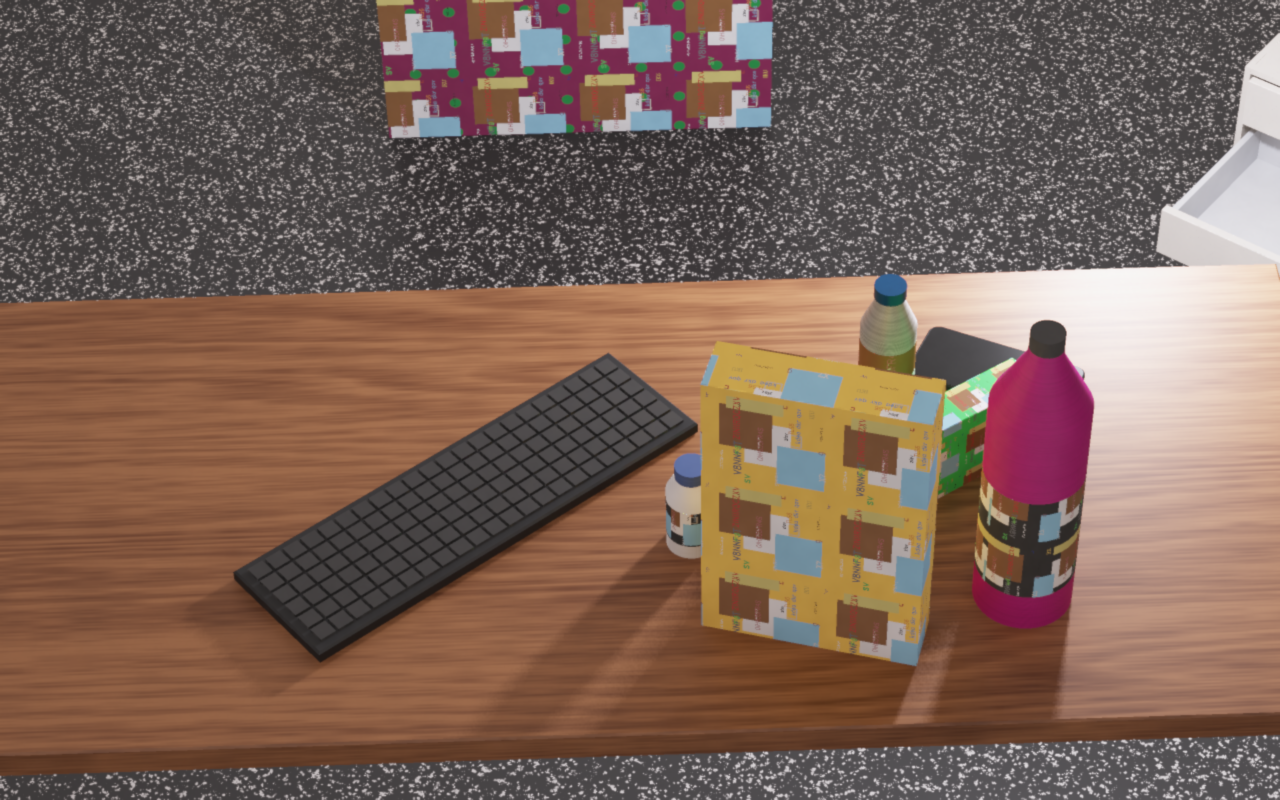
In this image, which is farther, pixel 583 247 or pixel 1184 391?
pixel 583 247

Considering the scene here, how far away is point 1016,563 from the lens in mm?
2626

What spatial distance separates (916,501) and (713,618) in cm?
25.5

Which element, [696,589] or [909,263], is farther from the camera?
[909,263]

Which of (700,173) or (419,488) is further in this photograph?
(700,173)

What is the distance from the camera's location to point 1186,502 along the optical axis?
2.79 metres

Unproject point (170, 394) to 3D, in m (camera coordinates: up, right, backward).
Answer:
(0.005, -0.445, -2.913)

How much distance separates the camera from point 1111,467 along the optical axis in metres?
2.82

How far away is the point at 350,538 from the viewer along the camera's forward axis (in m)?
2.75

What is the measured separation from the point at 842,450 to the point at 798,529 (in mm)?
107

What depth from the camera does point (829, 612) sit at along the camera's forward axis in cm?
263.3

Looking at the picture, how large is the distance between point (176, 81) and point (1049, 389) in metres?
2.50

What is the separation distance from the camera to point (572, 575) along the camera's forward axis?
2735 millimetres

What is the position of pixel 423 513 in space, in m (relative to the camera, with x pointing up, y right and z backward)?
(-0.102, -0.195, -2.770)

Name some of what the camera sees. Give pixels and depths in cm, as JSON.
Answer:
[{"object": "keyboard", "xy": [463, 506], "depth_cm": 277.6}]

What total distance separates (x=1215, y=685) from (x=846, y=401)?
0.44 meters

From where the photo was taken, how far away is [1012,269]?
4384 mm

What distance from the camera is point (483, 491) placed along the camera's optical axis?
9.150 feet
